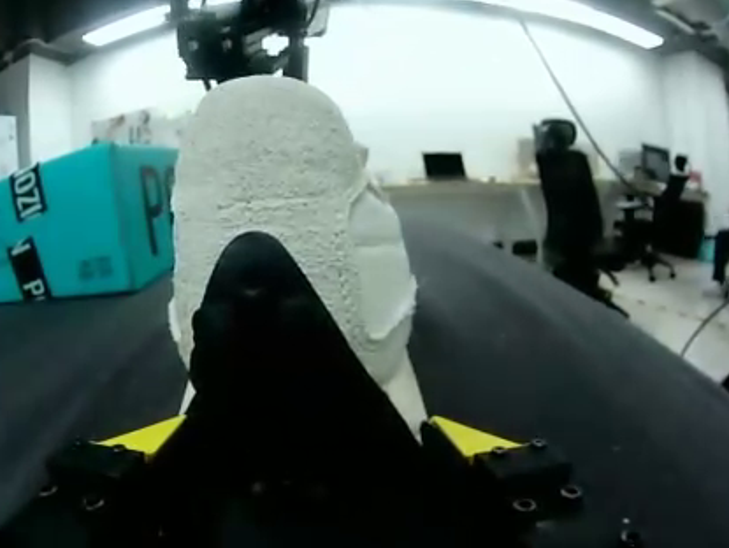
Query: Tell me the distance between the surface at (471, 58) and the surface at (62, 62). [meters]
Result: 4.06
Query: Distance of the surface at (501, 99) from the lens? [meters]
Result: 2.99
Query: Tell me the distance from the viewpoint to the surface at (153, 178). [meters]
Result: 0.37
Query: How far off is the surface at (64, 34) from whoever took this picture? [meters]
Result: 2.04
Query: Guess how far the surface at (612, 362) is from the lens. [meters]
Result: 0.16
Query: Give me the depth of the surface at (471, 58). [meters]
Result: 2.88
